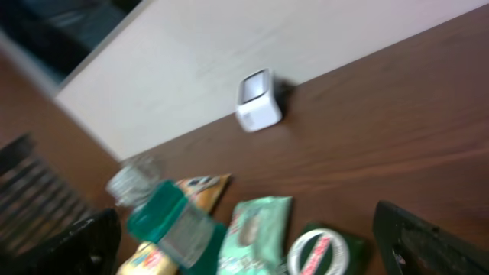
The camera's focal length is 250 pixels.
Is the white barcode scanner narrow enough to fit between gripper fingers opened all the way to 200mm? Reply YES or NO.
YES
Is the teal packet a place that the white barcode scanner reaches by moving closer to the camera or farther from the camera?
closer
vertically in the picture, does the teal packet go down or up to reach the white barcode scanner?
up
